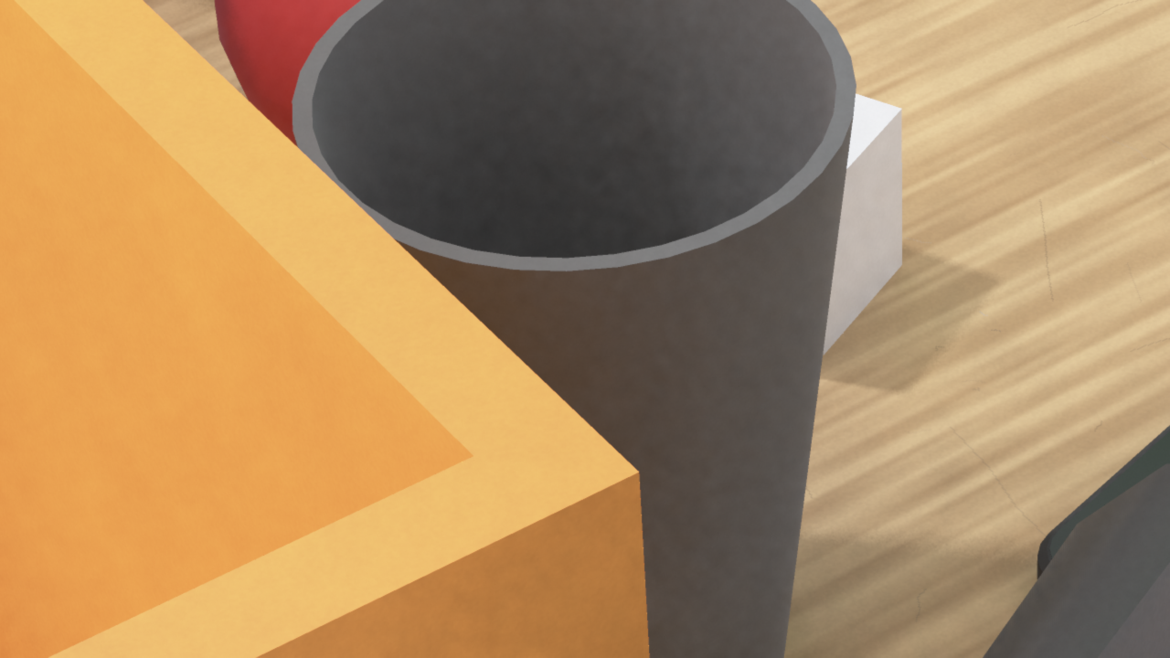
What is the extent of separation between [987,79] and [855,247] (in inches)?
3.11

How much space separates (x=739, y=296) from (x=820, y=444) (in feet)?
0.429

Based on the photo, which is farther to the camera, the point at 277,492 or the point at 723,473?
the point at 723,473

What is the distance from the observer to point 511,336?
612 millimetres

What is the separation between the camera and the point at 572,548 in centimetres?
48.5

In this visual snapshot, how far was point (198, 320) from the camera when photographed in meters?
0.551

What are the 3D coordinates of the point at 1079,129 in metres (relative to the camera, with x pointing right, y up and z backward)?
(0.096, 0.039, -0.809)

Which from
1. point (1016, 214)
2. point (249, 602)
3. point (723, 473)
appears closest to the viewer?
point (249, 602)

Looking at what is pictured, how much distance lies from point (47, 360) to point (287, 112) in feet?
0.553

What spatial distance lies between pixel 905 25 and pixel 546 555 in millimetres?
373

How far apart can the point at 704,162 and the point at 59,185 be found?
0.448 feet

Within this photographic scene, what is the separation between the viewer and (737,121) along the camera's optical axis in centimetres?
67.1

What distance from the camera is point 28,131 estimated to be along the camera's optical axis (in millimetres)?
581

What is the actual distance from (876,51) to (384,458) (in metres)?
0.337

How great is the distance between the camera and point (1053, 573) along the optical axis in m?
0.524

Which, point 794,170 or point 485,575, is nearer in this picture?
point 485,575

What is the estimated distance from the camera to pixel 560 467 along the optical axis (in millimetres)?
486

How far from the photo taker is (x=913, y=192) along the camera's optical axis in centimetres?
79.7

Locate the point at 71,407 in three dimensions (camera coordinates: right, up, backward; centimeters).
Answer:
(-7.5, -1.1, -61.4)

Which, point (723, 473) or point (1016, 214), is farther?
point (1016, 214)

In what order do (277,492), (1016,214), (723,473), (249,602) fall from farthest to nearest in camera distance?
(1016,214) → (723,473) → (277,492) → (249,602)

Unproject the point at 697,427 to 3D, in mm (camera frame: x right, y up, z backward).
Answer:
(17, -15, -631)

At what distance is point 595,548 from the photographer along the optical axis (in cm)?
48.7
